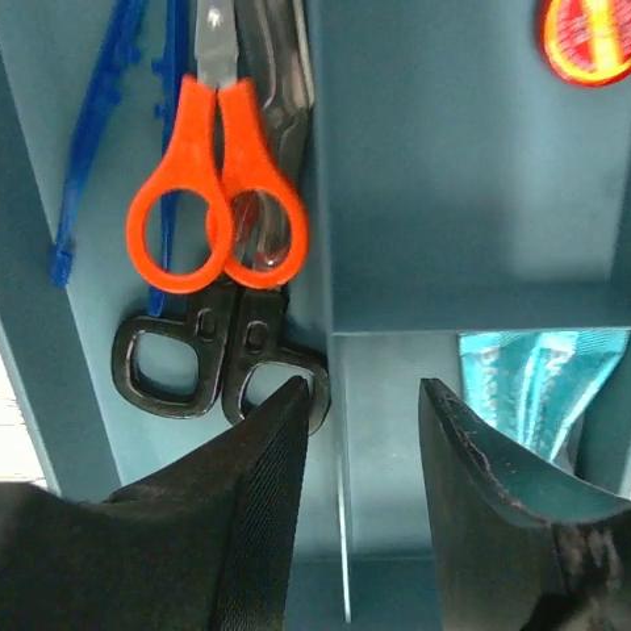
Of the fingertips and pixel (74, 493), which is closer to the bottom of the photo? Pixel (74, 493).
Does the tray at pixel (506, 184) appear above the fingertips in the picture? Yes.
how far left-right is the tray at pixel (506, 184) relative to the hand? Right by 4 centimetres.
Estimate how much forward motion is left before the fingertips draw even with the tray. Approximately 4 centimetres.
